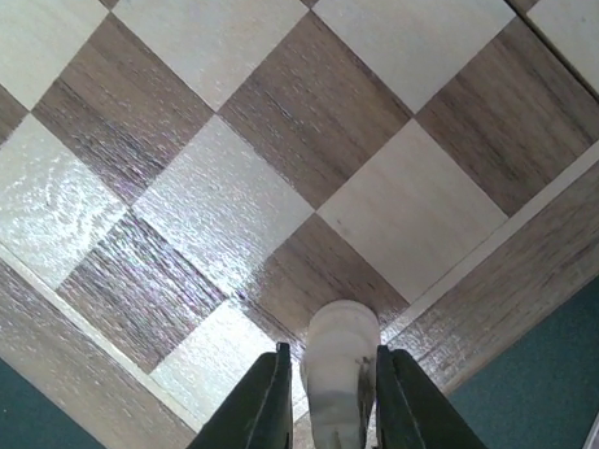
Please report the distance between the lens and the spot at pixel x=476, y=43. I'd estimate 10.0 cm.
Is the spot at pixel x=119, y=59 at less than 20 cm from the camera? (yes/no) Yes.
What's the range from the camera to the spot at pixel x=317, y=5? It's about 10.1 cm away.
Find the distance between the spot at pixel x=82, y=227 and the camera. The spot at pixel x=82, y=227 sits about 12.0 cm away.
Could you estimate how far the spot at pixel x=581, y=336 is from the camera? Estimated at 14.0 cm.
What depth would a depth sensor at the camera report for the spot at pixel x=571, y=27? Depth: 9.7 cm.
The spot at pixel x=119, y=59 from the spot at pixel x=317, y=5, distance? It comes to 4.4 cm.
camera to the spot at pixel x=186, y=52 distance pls 10.7 cm.
